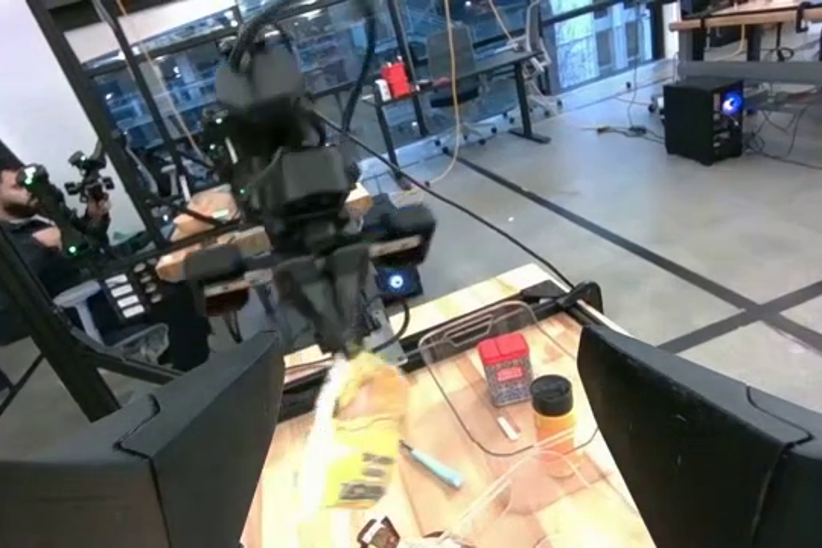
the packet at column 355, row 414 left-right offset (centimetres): 3.6 to the left
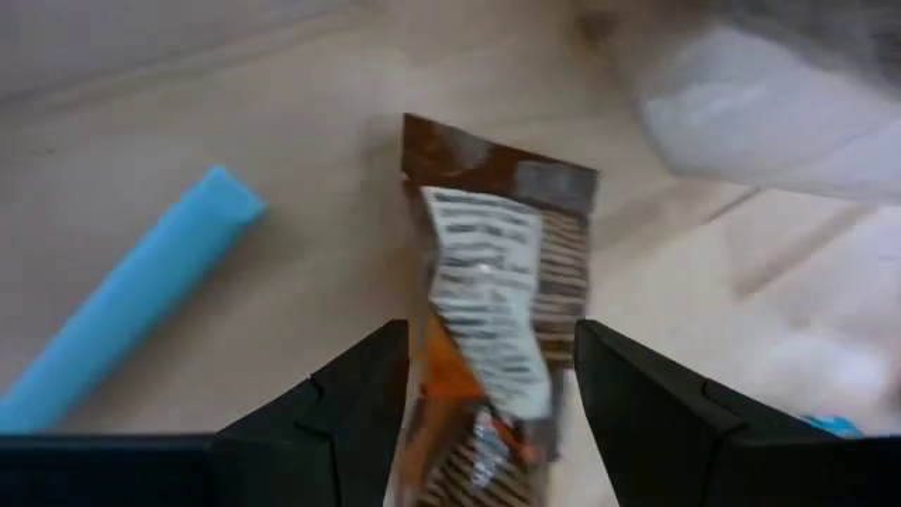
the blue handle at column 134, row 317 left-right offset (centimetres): 8.1 to the left
